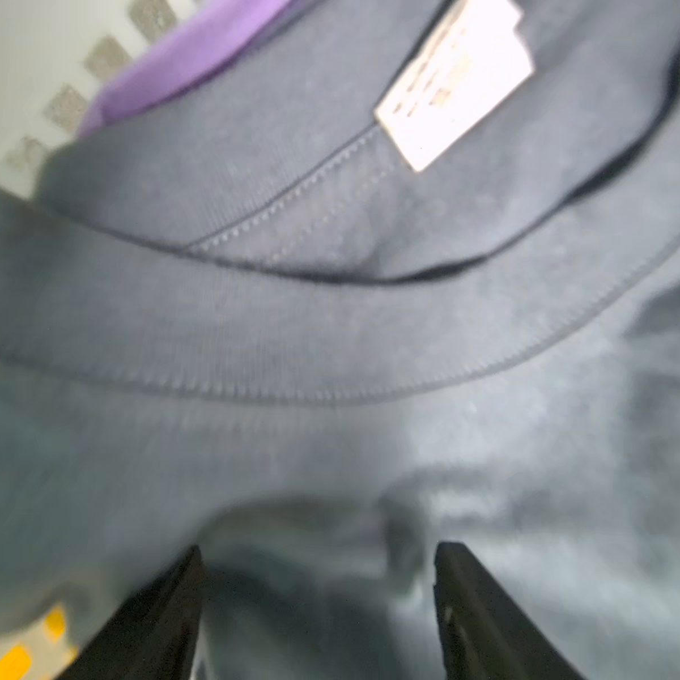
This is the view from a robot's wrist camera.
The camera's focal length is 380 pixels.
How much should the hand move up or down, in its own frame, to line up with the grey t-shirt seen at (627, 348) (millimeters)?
up by 45 millimetres

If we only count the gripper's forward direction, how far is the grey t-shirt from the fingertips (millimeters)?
19 millimetres

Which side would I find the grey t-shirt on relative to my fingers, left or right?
right

